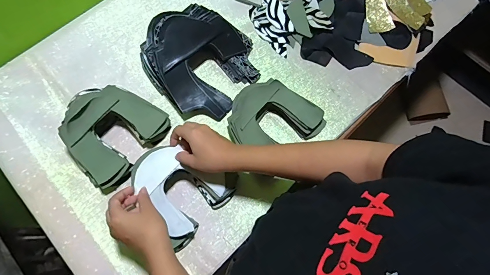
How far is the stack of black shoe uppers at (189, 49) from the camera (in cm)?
60.6
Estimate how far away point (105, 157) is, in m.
0.521
